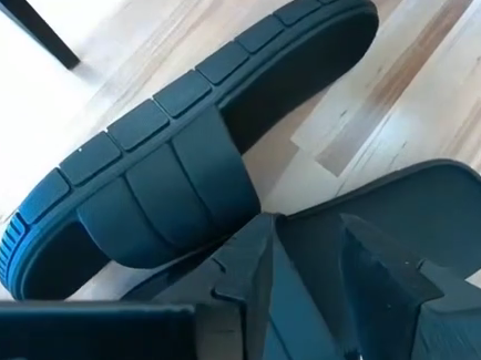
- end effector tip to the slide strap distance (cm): 7.2
